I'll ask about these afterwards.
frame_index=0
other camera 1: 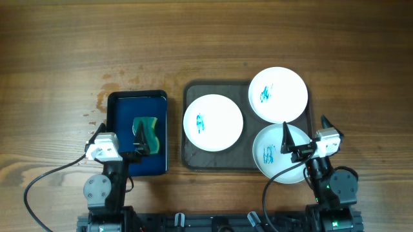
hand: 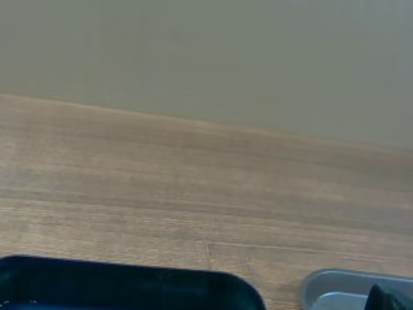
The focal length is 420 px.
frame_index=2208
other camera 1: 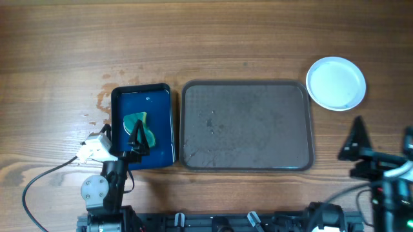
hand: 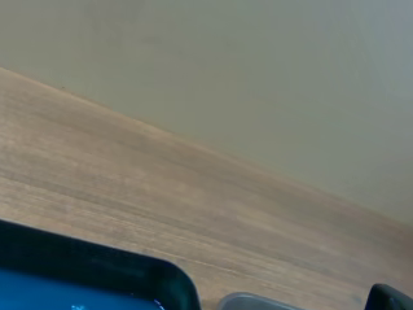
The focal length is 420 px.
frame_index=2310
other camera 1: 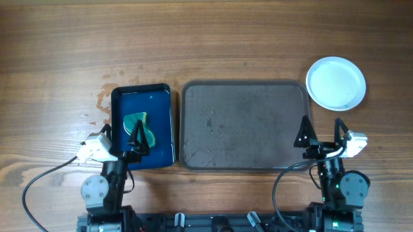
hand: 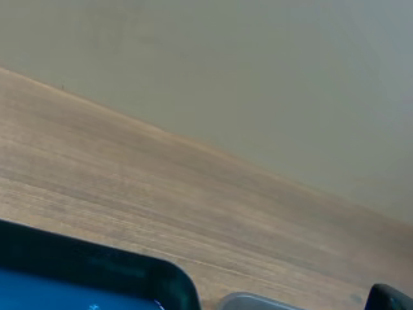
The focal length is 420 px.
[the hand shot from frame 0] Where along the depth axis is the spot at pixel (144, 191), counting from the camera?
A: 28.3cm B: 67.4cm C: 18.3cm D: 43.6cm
D
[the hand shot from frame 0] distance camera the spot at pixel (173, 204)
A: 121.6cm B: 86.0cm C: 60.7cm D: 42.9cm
D
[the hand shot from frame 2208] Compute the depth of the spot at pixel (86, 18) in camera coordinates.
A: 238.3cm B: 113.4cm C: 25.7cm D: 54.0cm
D
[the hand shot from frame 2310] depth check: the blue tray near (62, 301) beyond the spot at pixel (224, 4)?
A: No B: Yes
A
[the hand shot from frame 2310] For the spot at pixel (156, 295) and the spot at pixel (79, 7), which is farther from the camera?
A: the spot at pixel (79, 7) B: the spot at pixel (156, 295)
A
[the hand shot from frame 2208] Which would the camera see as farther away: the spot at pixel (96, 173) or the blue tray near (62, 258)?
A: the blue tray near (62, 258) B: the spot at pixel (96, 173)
B
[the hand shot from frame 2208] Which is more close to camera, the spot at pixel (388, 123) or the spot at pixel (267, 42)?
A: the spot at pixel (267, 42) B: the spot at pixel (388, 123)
A
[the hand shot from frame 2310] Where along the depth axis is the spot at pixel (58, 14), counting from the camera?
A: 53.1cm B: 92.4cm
A
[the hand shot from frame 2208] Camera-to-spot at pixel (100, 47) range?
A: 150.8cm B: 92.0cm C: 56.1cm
C
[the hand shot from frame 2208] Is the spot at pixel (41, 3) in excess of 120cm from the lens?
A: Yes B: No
B
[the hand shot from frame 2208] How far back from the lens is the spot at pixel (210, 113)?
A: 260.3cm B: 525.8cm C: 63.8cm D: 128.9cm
C
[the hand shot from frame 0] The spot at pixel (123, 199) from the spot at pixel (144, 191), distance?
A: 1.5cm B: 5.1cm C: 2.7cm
C
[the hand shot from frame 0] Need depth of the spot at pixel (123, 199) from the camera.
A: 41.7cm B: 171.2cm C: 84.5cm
A
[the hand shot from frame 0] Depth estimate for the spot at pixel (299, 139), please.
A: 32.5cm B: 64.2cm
B
